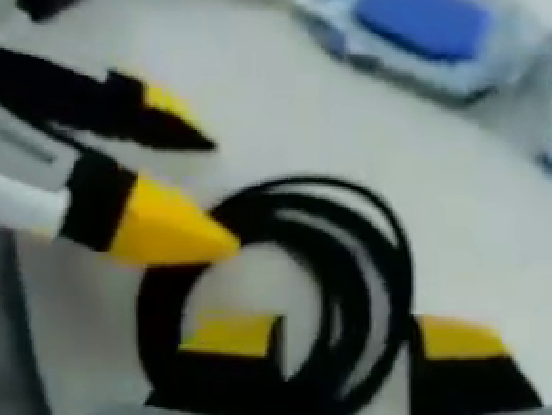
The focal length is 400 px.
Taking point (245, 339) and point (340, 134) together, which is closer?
point (245, 339)

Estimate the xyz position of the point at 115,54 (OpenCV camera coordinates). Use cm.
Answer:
(-16.0, -14.0, 35.2)

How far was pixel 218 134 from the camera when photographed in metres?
0.230

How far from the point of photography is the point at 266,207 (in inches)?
7.02

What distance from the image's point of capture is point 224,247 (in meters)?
0.148

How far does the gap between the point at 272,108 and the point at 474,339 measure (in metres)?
0.180

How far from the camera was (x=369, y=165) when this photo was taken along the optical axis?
0.617ft

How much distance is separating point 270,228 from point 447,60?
147 millimetres

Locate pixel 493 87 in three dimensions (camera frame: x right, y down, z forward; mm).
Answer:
(114, -61, 184)

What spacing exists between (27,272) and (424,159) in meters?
0.223

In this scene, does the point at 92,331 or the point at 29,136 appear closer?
the point at 29,136

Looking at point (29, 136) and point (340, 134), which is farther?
point (340, 134)

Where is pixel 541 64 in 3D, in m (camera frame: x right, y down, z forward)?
(0.148, -0.077, 0.182)

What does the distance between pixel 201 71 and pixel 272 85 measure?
6.8 cm

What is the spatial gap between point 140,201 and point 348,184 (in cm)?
9.3

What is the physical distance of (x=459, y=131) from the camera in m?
0.186

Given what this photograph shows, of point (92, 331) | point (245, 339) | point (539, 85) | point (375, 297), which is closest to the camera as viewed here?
point (245, 339)

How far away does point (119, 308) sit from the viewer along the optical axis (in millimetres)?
172

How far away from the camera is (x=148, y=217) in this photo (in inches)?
5.08

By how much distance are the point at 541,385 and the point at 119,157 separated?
0.810 feet

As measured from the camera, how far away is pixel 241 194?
187 mm

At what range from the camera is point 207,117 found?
0.804 feet

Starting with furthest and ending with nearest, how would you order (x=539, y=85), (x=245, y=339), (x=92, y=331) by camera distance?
(x=539, y=85) > (x=92, y=331) > (x=245, y=339)
